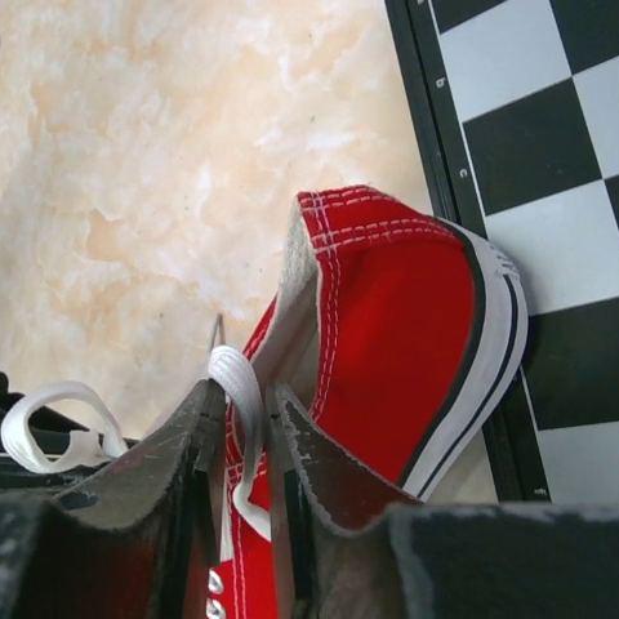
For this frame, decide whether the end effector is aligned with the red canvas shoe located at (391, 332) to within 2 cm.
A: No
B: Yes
A
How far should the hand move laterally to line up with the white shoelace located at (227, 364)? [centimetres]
left by 0.3 cm
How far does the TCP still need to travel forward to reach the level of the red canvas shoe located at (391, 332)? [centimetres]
1.0 cm
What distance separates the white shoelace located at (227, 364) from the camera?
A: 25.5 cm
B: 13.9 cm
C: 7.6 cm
B
